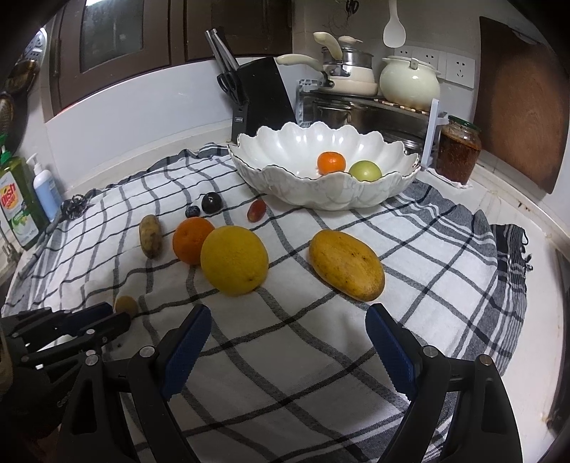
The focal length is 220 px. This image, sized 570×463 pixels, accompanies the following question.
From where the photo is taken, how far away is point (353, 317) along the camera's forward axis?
0.167m

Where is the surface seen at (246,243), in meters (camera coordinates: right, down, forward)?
(-0.032, -0.001, 0.168)

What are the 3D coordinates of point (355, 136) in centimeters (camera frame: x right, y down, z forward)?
(13.5, -21.8, 39.0)

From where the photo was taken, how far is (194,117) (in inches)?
18.83

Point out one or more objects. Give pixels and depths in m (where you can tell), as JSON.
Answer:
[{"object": "white scalloped bowl", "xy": [321, 192], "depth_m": 0.223}, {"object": "wooden board", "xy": [520, 100]}, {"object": "green fruit", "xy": [365, 171], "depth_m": 0.268}, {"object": "tangerine", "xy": [331, 162], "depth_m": 0.320}, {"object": "rack", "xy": [434, 133], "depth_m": 0.343}, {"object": "mango", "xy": [346, 269], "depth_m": 0.168}]

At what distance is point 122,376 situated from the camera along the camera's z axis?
0.175 ft

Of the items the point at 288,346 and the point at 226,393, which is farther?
the point at 288,346

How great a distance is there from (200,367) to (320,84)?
25.72 inches

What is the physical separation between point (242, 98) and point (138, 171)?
1.042 feet

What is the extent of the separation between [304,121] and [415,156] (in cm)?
44.0

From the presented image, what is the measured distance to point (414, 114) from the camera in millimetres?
346

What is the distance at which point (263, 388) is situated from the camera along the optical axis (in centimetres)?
12.7

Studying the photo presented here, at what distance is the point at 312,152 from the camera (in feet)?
1.330

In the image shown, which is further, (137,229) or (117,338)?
(137,229)

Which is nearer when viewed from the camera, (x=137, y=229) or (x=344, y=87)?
(x=137, y=229)

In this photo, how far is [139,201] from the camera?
1.069 feet

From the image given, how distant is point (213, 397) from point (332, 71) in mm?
664

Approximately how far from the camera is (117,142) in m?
0.383
